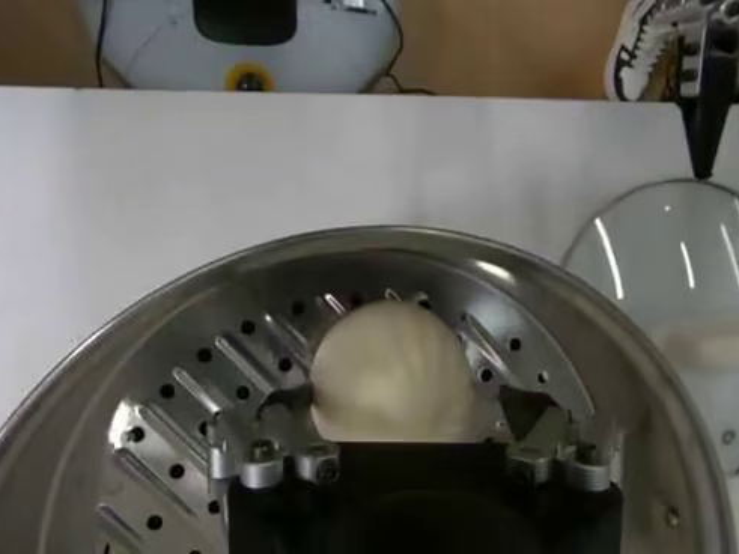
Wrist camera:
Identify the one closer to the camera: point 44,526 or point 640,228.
point 44,526
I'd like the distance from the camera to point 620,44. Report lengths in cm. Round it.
122
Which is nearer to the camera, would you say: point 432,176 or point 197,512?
point 197,512
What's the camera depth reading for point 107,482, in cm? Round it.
22
